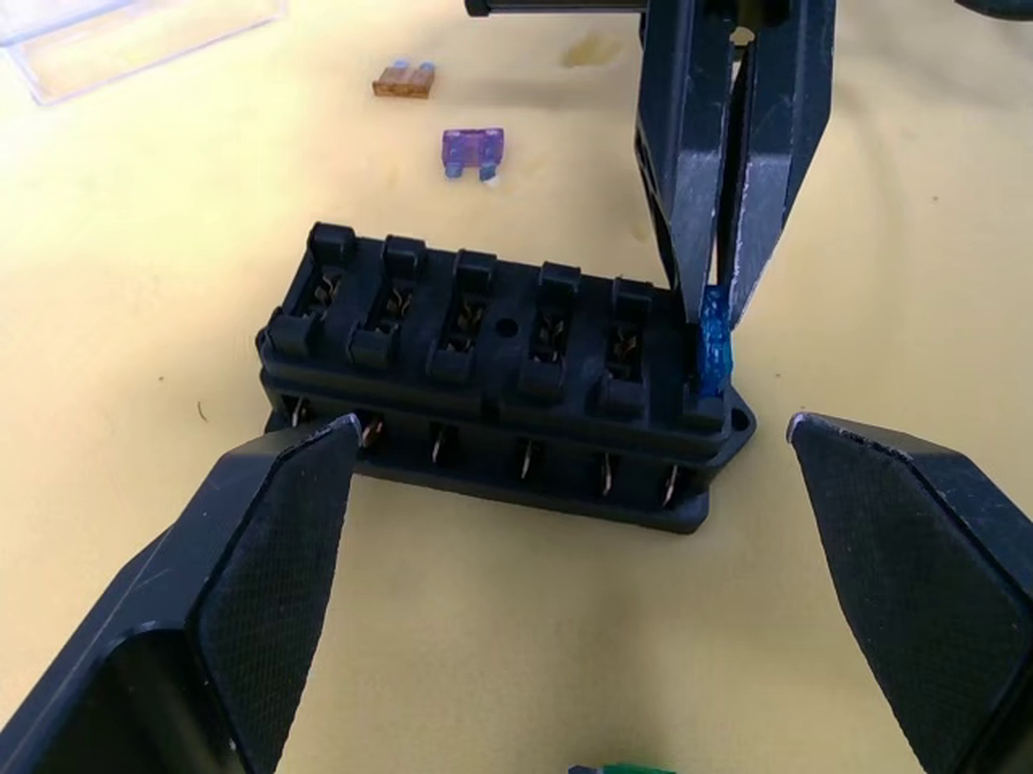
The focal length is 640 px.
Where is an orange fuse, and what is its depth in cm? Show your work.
Position in the image: (404, 76)
Endpoints: (376, 79), (433, 79)
Apparent span = 433 - 376 = 57 px
True span ~ 1.9 cm
Depth = focal length * true span / apparent span = 640 * 1.9 / 57 = 21.3 cm
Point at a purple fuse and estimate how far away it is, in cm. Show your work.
Position in the image: (472, 152)
Endpoints: (443, 154), (502, 154)
Apparent span = 502 - 443 = 59 px
True span ~ 1.8 cm
Depth = focal length * true span / apparent span = 640 * 1.8 / 59 = 19.5 cm
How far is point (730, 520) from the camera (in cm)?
13.8
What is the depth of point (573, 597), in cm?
13.0
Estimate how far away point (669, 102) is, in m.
0.114
